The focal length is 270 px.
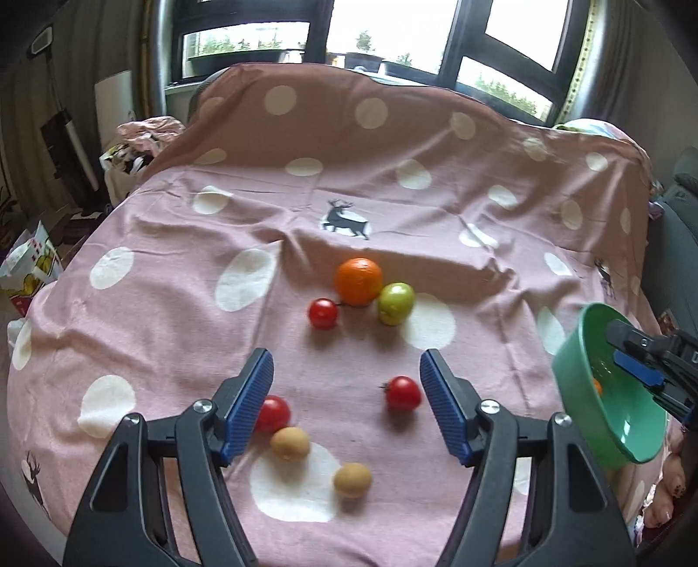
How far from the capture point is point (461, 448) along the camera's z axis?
0.07 meters

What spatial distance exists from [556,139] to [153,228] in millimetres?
830

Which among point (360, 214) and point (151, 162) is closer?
point (360, 214)

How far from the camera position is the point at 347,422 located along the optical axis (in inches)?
7.11

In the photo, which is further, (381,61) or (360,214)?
(381,61)

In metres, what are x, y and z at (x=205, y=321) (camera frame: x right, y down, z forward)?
(-0.123, 0.030, 0.203)

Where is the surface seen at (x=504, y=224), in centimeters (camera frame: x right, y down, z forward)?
(27.8, -11.0, 41.6)

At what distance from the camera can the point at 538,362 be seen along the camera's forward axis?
20.2 centimetres

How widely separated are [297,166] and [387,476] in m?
0.47

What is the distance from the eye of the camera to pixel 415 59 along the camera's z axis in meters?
0.84

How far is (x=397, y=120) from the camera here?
44.8cm

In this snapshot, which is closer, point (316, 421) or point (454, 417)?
point (454, 417)

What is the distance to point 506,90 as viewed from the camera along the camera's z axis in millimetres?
887

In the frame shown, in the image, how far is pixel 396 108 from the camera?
441 millimetres

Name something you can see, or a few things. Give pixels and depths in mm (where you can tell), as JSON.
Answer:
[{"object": "green fruit", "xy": [396, 303], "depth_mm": 233}, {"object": "green bowl", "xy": [576, 393]}, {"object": "pink spotted cloth", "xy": [144, 332], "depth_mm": 191}, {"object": "brown fruit", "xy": [290, 443], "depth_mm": 144}]

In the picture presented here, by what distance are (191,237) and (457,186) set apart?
0.43 meters

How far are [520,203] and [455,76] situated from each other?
2.666 feet

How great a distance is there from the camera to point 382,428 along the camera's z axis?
18.0 cm
